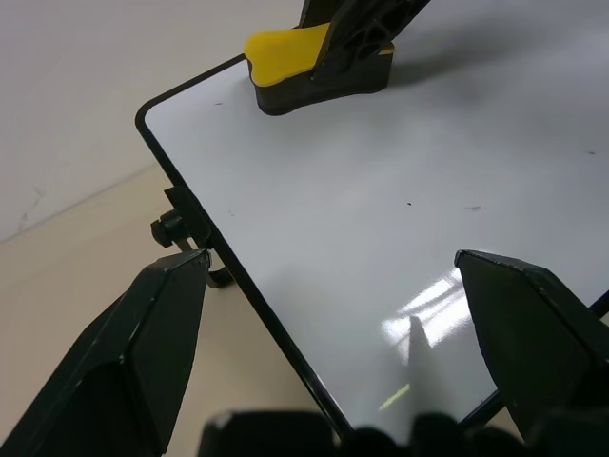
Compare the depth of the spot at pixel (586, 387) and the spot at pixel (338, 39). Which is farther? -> The spot at pixel (338, 39)
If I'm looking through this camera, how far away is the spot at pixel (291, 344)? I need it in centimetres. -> About 13.0 centimeters
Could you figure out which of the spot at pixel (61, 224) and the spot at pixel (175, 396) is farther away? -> The spot at pixel (61, 224)
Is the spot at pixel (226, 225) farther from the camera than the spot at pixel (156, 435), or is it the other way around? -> The spot at pixel (226, 225)
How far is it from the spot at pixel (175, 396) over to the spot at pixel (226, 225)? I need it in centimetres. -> About 8.9 centimeters
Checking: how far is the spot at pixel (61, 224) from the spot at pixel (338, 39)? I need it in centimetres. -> About 35.8 centimeters
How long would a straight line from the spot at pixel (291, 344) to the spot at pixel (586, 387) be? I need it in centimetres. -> About 8.7 centimeters
